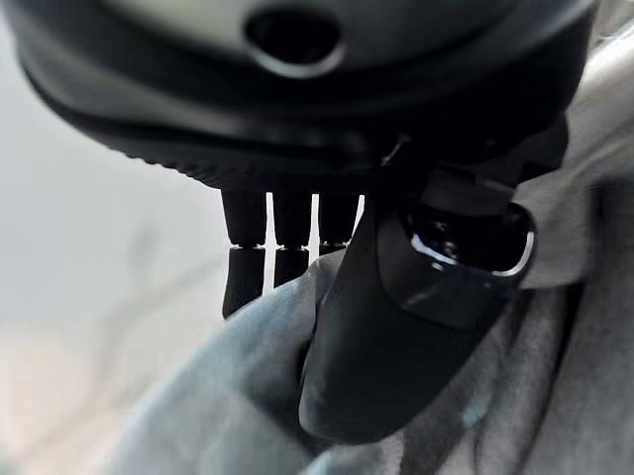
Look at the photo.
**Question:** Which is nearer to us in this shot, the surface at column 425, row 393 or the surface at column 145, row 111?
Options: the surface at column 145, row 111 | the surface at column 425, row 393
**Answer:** the surface at column 145, row 111

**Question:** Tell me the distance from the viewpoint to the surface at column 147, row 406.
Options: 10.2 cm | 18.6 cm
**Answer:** 10.2 cm

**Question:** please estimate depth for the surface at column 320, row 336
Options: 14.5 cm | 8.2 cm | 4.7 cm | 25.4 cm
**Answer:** 8.2 cm

